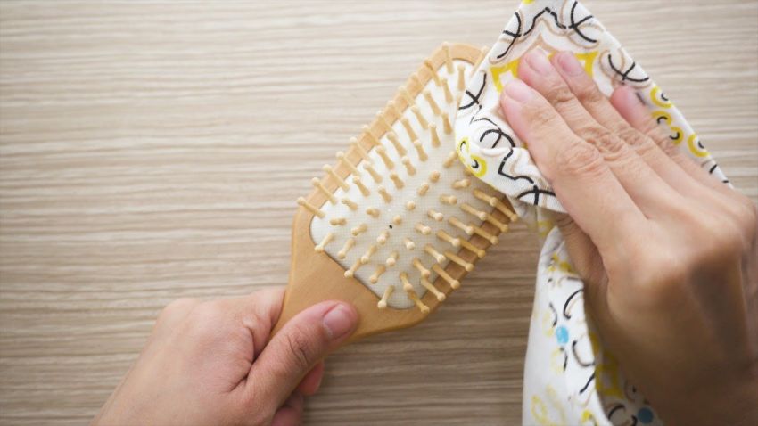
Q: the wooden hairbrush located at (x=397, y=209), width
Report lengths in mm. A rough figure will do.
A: 72 mm
